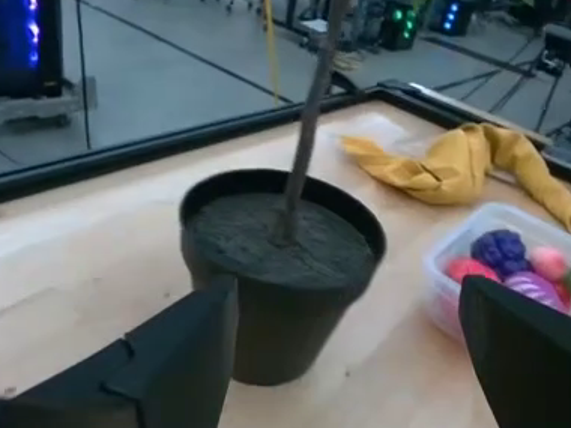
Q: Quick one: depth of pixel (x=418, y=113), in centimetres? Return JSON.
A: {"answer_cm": 79}
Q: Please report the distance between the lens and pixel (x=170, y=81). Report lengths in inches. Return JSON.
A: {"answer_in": 101}
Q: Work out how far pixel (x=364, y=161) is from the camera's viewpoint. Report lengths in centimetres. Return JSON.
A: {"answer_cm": 58}
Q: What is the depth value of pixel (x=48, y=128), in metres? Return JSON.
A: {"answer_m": 2.07}
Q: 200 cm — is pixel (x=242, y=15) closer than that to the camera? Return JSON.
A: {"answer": false}
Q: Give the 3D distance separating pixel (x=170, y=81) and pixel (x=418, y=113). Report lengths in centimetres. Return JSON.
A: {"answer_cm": 203}
